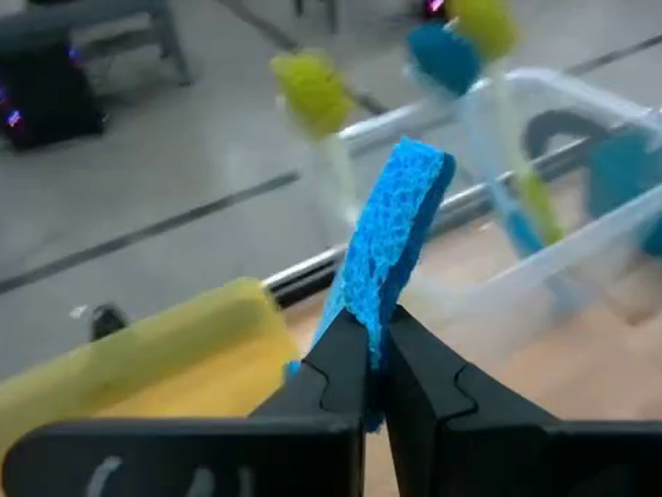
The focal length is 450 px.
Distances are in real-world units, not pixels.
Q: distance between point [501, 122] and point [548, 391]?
23.6 centimeters
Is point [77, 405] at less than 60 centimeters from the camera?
Yes
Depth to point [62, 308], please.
156.8 centimeters
